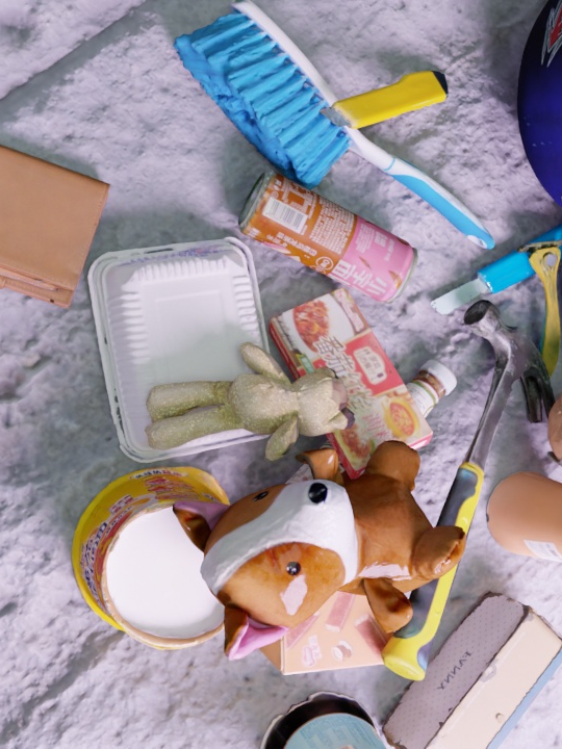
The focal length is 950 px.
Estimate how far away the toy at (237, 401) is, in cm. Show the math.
Edge pixels: (147, 398), (353, 418)
True size parallel to the image plane ~ 15.7 cm
Apparent size = sqrt((353 - 147)**2 + (418 - 398)**2) = 207 px
Depth = focal length * true size / apparent size = 950 * 15.7 / 207 = 72.1 cm
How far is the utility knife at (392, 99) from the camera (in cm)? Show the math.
Edge pixels: (329, 119), (446, 81)
True size parallel to the image plane ~ 10.5 cm
Apparent size = sqrt((446 - 329)**2 + (119 - 81)**2) = 123 px
Depth = focal length * true size / apparent size = 950 * 10.5 / 123 = 81.1 cm
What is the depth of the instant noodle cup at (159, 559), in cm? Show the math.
Edge pixels: (156, 466), (156, 648)
True size parallel to the image plane ~ 14.0 cm
Apparent size = 648 - 466 = 182 px
Depth = focal length * true size / apparent size = 950 * 14.0 / 182 = 73.1 cm
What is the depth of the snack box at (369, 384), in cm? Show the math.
Edge pixels: (328, 292), (417, 449)
True size parallel to the image plane ~ 15.0 cm
Apparent size = sqrt((417 - 328)**2 + (449 - 292)**2) = 180 px
Depth = focal length * true size / apparent size = 950 * 15.0 / 180 = 79.2 cm
